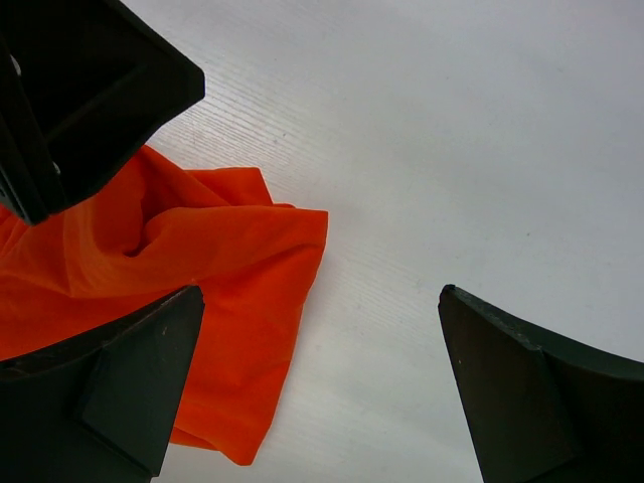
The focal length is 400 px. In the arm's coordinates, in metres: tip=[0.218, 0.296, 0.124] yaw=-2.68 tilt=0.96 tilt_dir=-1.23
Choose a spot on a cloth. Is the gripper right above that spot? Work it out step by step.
Cloth: at (166, 228)
Where the gripper would land: (297, 289)
Offset right in the image: about -0.062 m
Offset up in the image: about 0.028 m
Image right, in the arm's axes = (cos(yaw), sin(yaw)) = (cos(-2.68), sin(-2.68)) = (-0.895, -0.445)
Image up, in the arm's axes = (-sin(yaw), cos(yaw)) = (0.445, -0.895)
Move = offset right * image right + offset up * image up = -0.062 * (-0.895, -0.445) + 0.028 * (0.445, -0.895) = (0.068, 0.003) m
New position = tip + move = (0.218, 0.296) + (0.068, 0.003) = (0.286, 0.299) m
Distance to move = sqrt(0.068^2 + 0.003^2) = 0.068 m
Lined up (within 0.02 m)? 0.068 >= 0.02, so no
